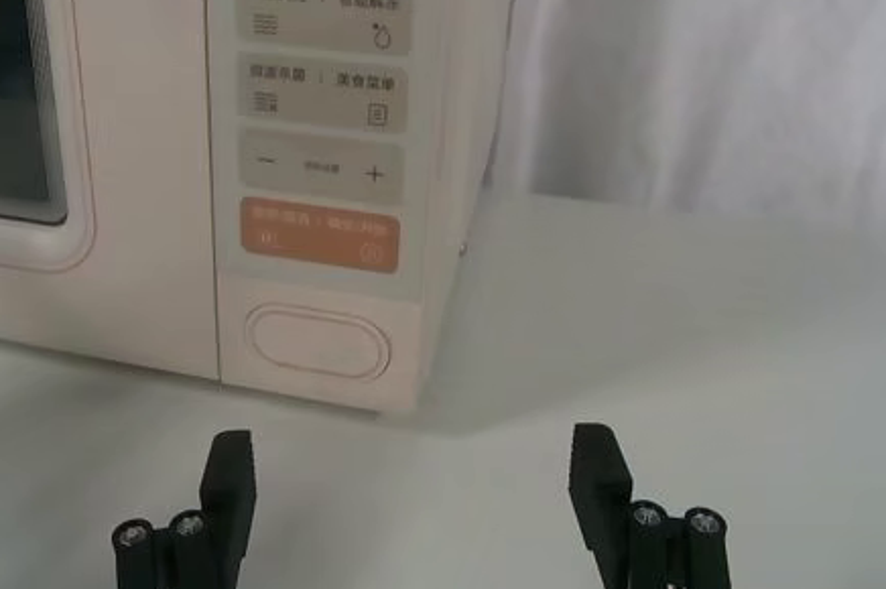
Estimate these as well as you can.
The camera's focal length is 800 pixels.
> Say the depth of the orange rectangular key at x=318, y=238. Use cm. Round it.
29 centimeters.
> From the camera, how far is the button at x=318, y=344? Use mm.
307 millimeters.
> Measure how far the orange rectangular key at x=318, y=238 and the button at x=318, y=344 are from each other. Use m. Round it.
0.05 meters.
